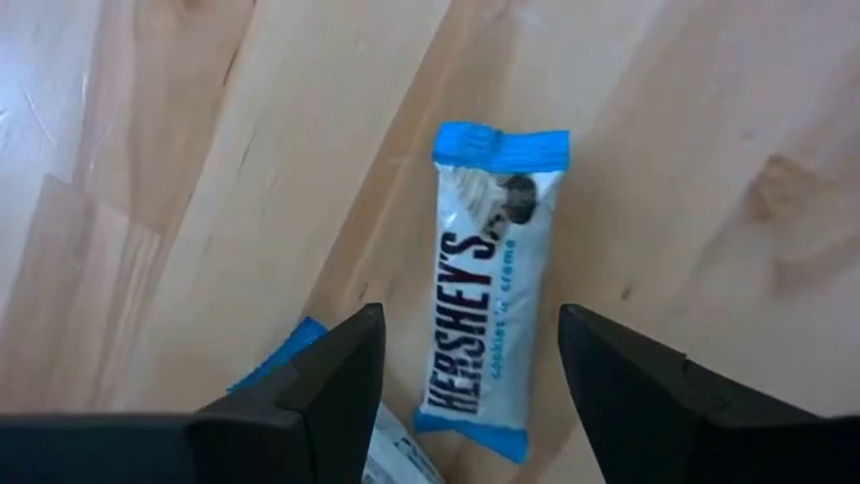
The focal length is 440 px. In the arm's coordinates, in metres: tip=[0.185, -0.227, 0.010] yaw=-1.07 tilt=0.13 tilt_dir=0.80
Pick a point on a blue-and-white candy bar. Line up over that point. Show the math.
Blue-and-white candy bar: pixel (487, 289)
Where the gripper would land: (473, 319)
Offset right in the picture ~ 0.003 m
Offset up in the picture ~ 0.008 m
Picture right, in the arm's axes = (cos(yaw), sin(yaw)) = (cos(-1.07), sin(-1.07)) = (0.480, -0.877)
Picture up, in the arm's axes = (-sin(yaw), cos(yaw)) = (0.877, 0.480)
Move = offset right * picture right + offset up * picture up = 0.003 * (0.480, -0.877) + 0.008 * (0.877, 0.480) = (0.008, 0.001) m
Goal = tip + move = (0.185, -0.227) + (0.008, 0.001) = (0.193, -0.226) m
Distance to move = sqrt(0.008**2 + 0.001**2) = 0.008 m
Lined up to begin with (within 0.02 m)? 0.008 < 0.02, so yes
